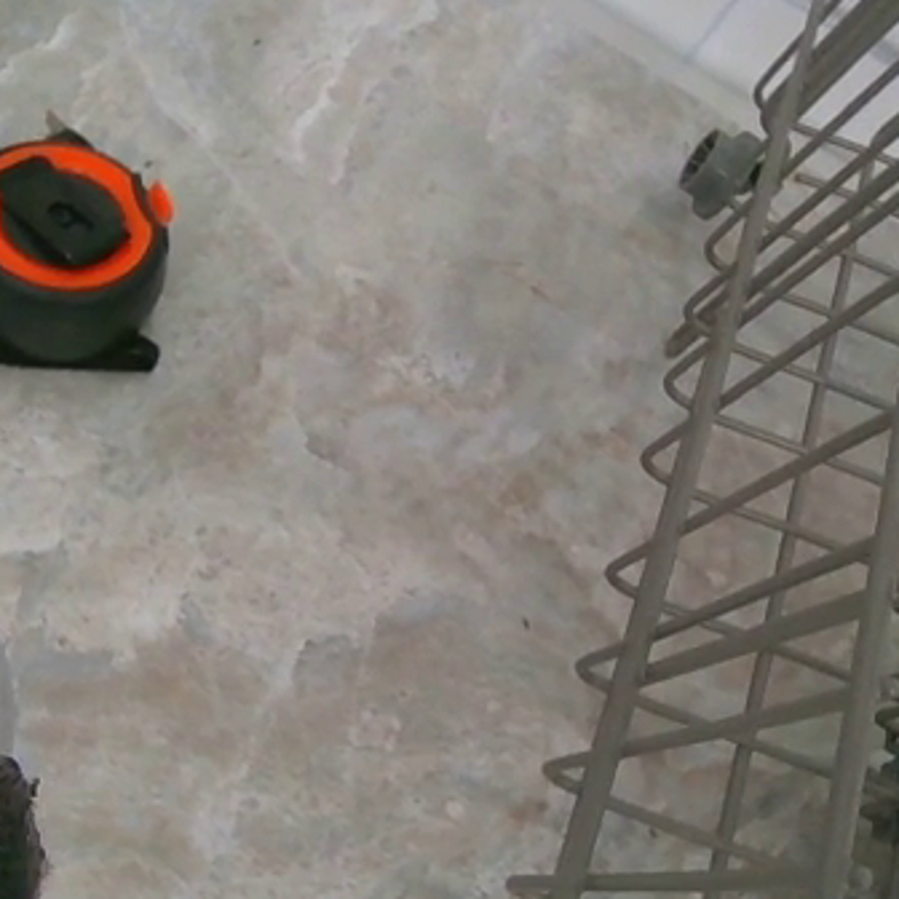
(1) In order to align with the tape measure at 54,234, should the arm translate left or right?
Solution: left
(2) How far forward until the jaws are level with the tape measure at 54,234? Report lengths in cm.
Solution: 19.0 centimetres
